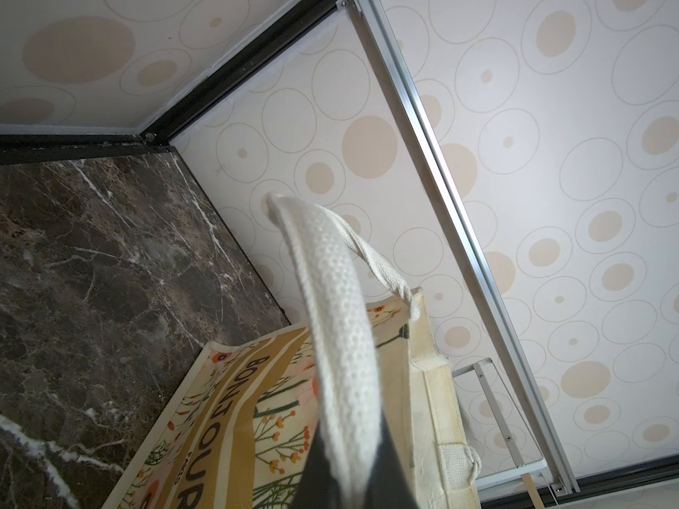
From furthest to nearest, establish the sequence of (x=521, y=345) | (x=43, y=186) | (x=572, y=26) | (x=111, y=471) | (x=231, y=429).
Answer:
(x=521, y=345), (x=572, y=26), (x=43, y=186), (x=111, y=471), (x=231, y=429)

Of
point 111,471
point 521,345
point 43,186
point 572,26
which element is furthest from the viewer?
point 521,345

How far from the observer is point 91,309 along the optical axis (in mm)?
308

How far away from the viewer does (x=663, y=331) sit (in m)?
0.589

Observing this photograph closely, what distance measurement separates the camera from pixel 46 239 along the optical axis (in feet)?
0.984

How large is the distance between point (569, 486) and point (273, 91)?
3.735 ft

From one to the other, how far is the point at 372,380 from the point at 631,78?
2.227 ft

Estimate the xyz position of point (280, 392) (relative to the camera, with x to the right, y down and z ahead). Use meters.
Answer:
(-0.047, 0.102, 0.227)

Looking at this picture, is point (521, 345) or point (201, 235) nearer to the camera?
point (201, 235)

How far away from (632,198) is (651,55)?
21.8 centimetres

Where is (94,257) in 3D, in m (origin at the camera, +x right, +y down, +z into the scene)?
(-0.279, 0.003, 0.334)

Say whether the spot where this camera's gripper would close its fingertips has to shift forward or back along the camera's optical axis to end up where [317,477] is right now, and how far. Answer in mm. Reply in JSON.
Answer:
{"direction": "back", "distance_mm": 31}

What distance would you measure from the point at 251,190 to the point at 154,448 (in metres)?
0.427

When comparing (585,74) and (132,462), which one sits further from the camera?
(585,74)

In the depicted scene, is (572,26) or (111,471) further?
(572,26)

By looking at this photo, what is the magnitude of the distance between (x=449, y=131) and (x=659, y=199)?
40.7 cm

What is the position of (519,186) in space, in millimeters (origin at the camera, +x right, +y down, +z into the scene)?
(342, -121, 529)

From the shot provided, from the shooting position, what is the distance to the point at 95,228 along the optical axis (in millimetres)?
348

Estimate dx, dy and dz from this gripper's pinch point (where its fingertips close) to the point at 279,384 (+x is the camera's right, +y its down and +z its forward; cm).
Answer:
(-5.2, 4.9, 14.3)

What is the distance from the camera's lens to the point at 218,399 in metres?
0.272

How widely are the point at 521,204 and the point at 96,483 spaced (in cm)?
69.0

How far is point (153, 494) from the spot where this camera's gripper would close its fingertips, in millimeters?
248

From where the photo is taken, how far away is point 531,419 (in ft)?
2.286

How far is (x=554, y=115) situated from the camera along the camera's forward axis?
484 mm

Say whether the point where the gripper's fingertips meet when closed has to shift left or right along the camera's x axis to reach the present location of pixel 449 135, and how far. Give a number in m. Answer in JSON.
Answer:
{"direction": "right", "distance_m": 0.200}

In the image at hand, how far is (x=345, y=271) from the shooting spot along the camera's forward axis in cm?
7.7

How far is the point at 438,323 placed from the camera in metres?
0.656
